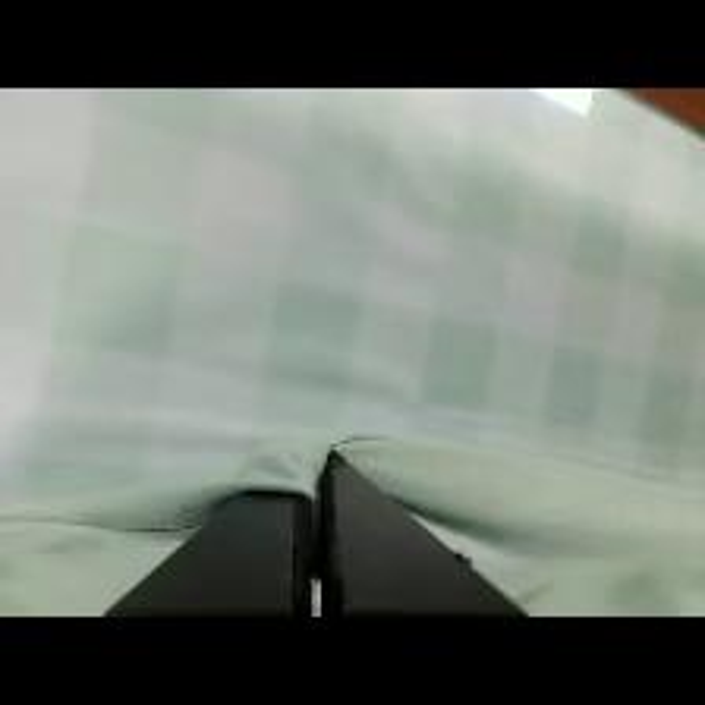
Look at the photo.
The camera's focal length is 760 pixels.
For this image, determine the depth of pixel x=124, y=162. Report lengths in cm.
25.8

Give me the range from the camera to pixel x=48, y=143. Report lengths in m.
0.246

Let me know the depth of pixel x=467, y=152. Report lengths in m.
0.333

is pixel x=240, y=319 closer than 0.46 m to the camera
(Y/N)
Y

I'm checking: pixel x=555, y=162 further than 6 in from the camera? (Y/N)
Y

